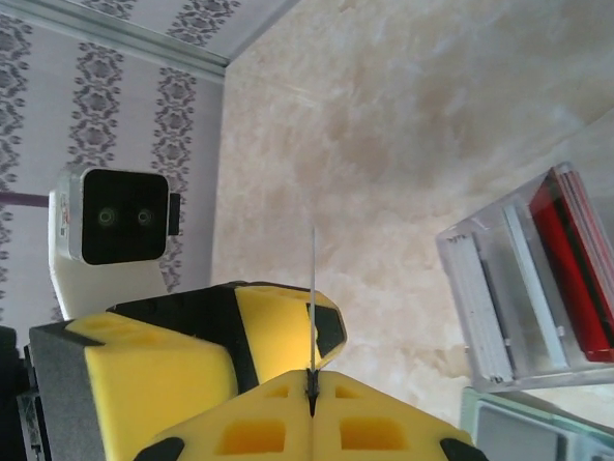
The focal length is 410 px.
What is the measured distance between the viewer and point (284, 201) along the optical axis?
0.543 m

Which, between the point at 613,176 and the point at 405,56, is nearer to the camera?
the point at 613,176

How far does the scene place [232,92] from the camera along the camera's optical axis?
72.7 centimetres

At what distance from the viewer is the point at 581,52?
0.832ft

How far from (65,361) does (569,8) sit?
0.334 m

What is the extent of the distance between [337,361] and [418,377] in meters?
0.108

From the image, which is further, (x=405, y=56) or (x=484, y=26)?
(x=405, y=56)

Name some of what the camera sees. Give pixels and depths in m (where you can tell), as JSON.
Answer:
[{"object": "clear tray", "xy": [519, 297]}, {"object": "card holder", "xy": [548, 287], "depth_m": 0.199}]

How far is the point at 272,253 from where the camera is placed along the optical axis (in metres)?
0.554

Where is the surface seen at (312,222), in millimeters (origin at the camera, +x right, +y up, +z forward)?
(6, 10, 483)

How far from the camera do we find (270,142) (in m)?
0.589

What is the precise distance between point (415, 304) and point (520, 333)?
111mm

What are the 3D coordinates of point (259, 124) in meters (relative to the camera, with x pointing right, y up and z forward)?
(-0.072, 0.160, 0.623)

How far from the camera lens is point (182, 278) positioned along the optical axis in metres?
0.764

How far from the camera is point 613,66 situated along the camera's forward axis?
0.238 meters

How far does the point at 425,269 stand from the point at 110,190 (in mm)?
251

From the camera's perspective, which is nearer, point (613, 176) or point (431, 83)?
point (613, 176)

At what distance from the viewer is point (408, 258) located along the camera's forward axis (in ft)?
1.167
